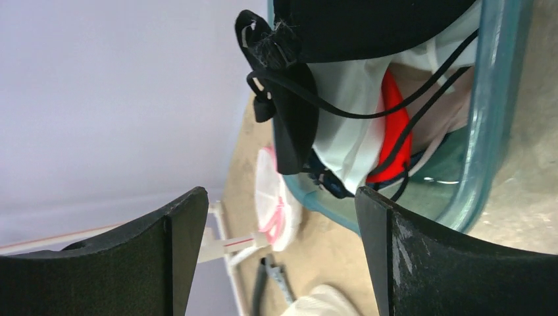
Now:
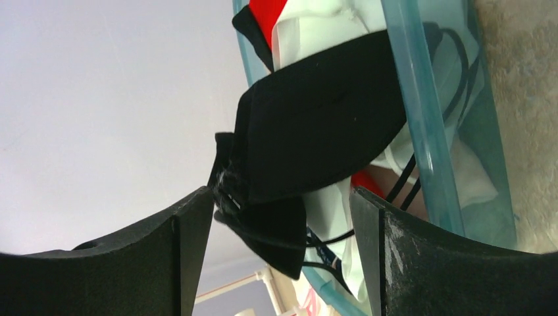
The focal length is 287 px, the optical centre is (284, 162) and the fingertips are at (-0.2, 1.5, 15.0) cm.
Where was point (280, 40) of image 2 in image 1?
out of view
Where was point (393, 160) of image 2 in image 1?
[435, 55]
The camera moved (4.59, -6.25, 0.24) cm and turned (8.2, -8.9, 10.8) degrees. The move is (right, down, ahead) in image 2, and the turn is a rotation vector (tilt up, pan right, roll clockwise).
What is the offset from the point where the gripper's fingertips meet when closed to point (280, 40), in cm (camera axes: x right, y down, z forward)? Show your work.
Same point in image 1: out of view, so can't triangulate
Estimated depth ≈ 20.0 cm
Right of the camera = (x - centre x) · depth / focal length = (280 - 284) · 20.0 / 287 = -0.3 cm
Down from the camera = (y - centre y) · depth / focal length = (40 - 162) · 20.0 / 287 = -8.5 cm
Offset = (right, down, depth) - fingertips = (-0.3, -8.5, 20.0) - (-0.2, 1.5, 15.0) = (-0.1, -10.0, 5.0) cm
Would closing now pinch that exact spot? no
